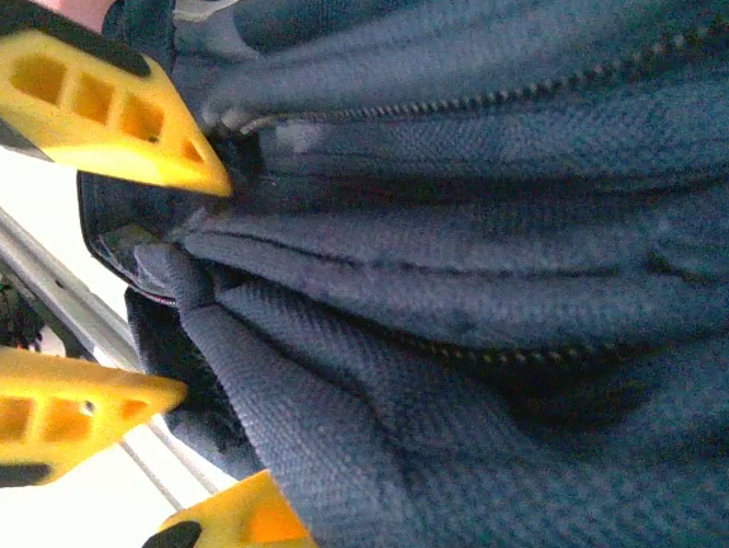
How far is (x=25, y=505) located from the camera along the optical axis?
41.3 centimetres

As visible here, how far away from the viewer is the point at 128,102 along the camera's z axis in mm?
130

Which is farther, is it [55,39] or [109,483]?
[109,483]

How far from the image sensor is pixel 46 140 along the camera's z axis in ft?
0.438

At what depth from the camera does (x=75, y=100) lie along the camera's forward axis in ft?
0.404

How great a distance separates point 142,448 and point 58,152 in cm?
23.2

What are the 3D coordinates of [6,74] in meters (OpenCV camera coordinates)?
(-0.083, -0.046, 0.114)

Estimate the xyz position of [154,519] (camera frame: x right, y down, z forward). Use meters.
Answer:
(-0.133, 0.155, 0.309)

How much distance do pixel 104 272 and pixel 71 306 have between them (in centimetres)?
5.4

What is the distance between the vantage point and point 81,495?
1.175 feet

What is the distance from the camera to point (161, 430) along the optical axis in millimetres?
303

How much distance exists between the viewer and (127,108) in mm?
130

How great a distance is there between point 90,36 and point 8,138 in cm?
4.3

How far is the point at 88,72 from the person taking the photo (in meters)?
0.123

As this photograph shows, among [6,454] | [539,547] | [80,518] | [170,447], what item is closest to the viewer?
[539,547]

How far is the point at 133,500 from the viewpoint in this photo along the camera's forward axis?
0.321 meters

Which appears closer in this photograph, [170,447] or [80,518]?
[170,447]

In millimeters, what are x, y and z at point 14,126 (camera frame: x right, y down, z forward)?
(-92, -39, 129)

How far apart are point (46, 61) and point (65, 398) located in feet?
0.271

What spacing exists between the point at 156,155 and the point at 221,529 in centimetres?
10.2

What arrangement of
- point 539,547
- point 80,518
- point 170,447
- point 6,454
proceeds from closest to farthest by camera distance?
1. point 539,547
2. point 6,454
3. point 170,447
4. point 80,518

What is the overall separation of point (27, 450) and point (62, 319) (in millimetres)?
295
